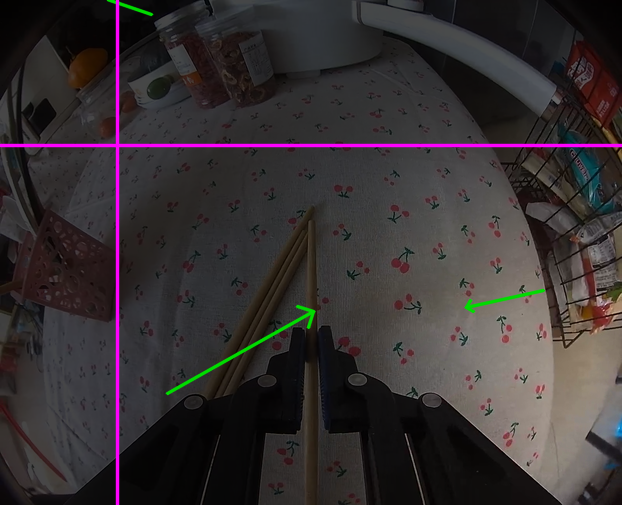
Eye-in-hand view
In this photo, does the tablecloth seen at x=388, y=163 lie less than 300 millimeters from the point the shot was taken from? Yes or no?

yes

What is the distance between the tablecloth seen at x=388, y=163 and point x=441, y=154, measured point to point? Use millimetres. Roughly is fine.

approx. 54 millimeters

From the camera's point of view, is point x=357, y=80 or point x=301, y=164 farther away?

point x=357, y=80

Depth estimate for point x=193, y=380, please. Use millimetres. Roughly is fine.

approx. 137 millimeters

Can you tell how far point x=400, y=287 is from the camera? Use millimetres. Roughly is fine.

approx. 141 millimeters

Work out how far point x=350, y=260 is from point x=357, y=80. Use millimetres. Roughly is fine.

approx. 227 millimeters

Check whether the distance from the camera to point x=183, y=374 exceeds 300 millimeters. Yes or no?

no

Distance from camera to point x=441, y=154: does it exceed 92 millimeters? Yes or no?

yes

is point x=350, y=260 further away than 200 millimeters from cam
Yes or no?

no

